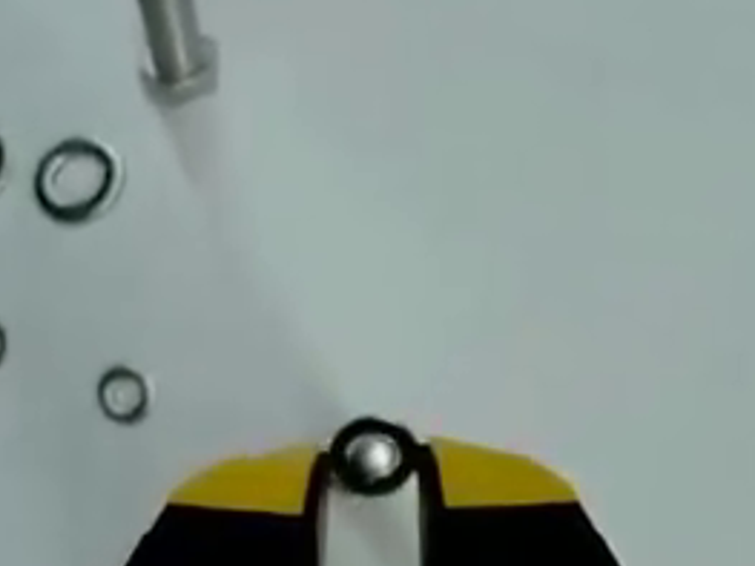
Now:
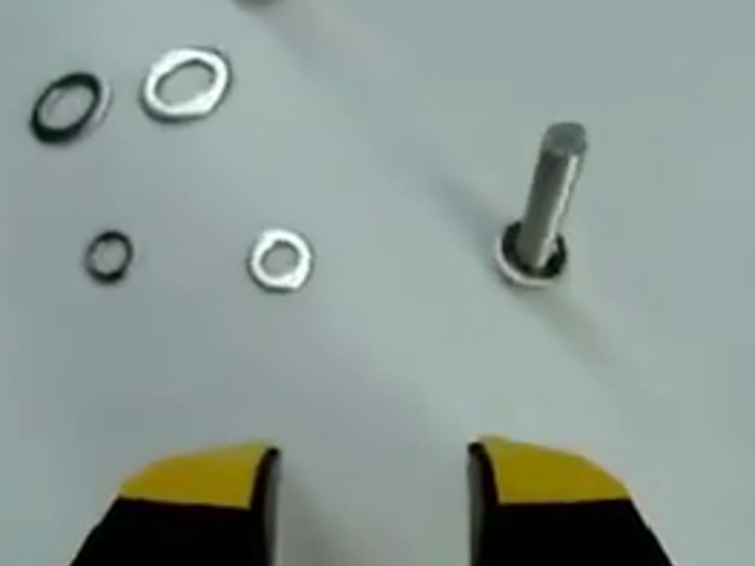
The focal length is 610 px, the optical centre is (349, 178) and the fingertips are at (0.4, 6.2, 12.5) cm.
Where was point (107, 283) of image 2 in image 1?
out of view
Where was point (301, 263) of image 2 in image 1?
[143, 399]
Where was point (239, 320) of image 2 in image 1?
[84, 437]
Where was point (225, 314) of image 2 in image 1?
[73, 429]
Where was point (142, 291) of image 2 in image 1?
[8, 387]
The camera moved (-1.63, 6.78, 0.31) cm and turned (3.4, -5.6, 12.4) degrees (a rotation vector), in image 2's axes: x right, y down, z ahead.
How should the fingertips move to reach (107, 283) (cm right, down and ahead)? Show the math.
Match in image 1: out of view, so can't triangulate
Depth by eye ≈ 17.8 cm
Right of the camera ≈ -7.6 cm
Down from the camera ≈ 3.3 cm
From the fingertips = (right, down, depth) − fingertips = (-7.6, 3.3, 17.8) − (0.4, 6.2, 12.5) = (-8.0, -2.9, 5.3) cm
Between the fingers? no
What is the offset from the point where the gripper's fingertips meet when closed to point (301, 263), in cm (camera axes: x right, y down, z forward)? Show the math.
Match in image 1: (143, 399)
Lens distortion: too large to triangulate
Depth by eye ≈ 17.5 cm
Right of the camera = (x − centre x) × depth / focal length = (301 − 349) × 17.5 / 610 = -1.4 cm
Down from the camera = (y − centre y) × depth / focal length = (263 − 178) × 17.5 / 610 = 2.4 cm
From the fingertips = (right, down, depth) − fingertips = (-1.4, 2.4, 17.5) − (0.4, 6.2, 12.5) = (-1.8, -3.8, 5.0) cm
Between the fingers? no
